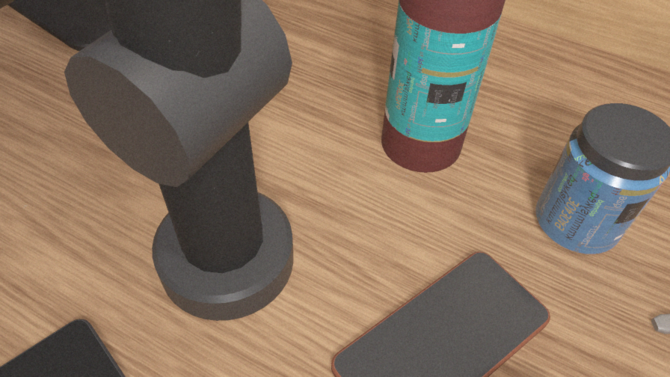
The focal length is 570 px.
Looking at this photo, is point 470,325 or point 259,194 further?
point 259,194

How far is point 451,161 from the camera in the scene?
51.3 centimetres

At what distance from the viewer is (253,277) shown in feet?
1.317

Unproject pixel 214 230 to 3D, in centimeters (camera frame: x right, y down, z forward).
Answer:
(-7.7, 2.7, 36.3)

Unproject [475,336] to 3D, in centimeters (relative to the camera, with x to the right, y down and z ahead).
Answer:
(10.1, 10.6, 40.6)

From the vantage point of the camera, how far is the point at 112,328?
412mm

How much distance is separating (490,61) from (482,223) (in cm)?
21.9

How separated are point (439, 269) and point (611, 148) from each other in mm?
153

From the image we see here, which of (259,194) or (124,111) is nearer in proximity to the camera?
(124,111)

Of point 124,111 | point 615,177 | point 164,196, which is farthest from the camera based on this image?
point 615,177

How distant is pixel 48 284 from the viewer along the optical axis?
0.433 metres

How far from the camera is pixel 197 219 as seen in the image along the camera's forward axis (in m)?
0.353

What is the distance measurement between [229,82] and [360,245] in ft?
0.729

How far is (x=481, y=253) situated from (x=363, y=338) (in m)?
0.120

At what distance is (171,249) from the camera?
1.359 feet

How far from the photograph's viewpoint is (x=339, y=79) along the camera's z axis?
59.0 cm

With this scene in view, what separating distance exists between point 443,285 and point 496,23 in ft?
0.646

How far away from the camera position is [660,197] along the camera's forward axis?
0.501 meters

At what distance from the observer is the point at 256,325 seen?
0.416m

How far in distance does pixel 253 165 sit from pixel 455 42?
170mm

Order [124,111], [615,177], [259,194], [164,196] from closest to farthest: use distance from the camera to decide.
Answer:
[124,111] → [164,196] → [615,177] → [259,194]

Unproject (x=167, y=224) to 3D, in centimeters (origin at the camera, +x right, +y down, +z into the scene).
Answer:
(-12.7, 2.7, 42.8)
